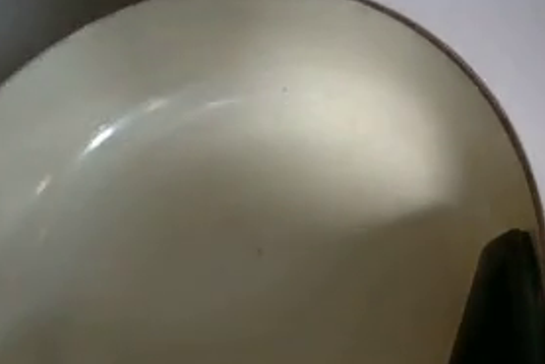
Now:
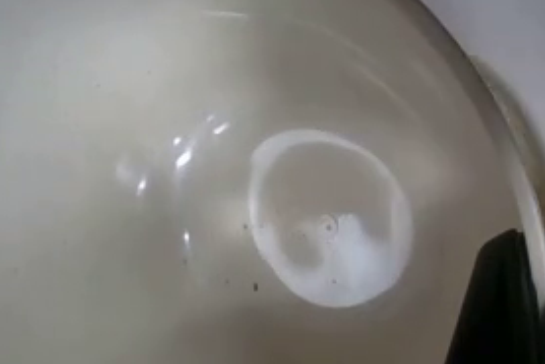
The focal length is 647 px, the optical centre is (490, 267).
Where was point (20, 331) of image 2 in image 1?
out of view
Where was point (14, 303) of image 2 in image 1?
out of view
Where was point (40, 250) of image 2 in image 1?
out of view
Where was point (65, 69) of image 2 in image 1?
out of view
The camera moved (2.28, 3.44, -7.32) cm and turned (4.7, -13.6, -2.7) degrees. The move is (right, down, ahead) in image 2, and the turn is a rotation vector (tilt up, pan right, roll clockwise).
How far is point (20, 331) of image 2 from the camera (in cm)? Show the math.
Same point in image 1: out of view, so can't triangulate
Estimated depth ≈ 17.8 cm
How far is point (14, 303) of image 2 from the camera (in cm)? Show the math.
Same point in image 1: out of view, so can't triangulate
Estimated depth ≈ 17.9 cm
